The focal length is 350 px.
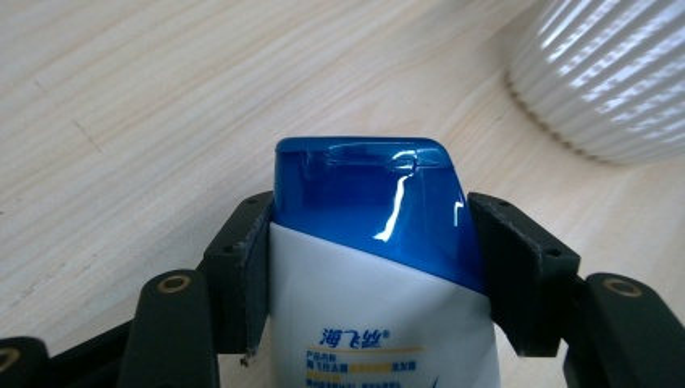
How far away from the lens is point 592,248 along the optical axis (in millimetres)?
169

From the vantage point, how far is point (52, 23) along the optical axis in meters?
0.162

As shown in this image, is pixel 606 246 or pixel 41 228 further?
pixel 606 246

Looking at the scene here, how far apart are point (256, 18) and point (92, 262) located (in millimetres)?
135

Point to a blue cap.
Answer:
(367, 210)

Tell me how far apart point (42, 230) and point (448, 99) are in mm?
189

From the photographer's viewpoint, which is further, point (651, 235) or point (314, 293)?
point (651, 235)

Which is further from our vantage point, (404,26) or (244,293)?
(404,26)

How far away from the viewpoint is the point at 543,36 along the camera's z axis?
15.6 cm

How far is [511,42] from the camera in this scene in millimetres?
198

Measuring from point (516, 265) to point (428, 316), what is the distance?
22 millimetres

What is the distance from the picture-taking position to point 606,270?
0.167 metres

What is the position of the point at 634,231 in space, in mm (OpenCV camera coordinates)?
(146, 19, 175)

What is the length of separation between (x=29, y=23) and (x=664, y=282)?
324 mm

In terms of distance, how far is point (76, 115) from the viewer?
151mm

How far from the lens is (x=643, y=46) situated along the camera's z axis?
4.84 inches

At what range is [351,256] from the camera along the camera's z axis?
79 mm

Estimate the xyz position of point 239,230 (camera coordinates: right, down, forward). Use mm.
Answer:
(-23, 8, 78)
